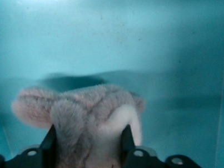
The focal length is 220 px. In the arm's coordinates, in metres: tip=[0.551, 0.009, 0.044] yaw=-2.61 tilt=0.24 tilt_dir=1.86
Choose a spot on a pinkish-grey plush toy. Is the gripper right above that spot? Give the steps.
Pinkish-grey plush toy: pixel (85, 118)
Where the gripper would land: (90, 143)
Error right in the picture ≈ 0.000 m
Error up in the picture ≈ 0.034 m
Picture right, in the arm's axes = (cos(yaw), sin(yaw)) = (cos(-2.61), sin(-2.61)) = (-0.862, -0.507)
Picture up, in the arm's axes = (-sin(yaw), cos(yaw)) = (0.507, -0.862)
Move = error right × picture right + error up × picture up = 0.000 × (-0.862, -0.507) + 0.034 × (0.507, -0.862) = (0.017, -0.029) m
New position = tip + move = (0.551, 0.009) + (0.017, -0.029) = (0.568, -0.020) m
Distance to move = √(0.017² + (-0.029)²) = 0.034 m
Lined up (within 0.02 m)? 0.034 ≥ 0.02, so no
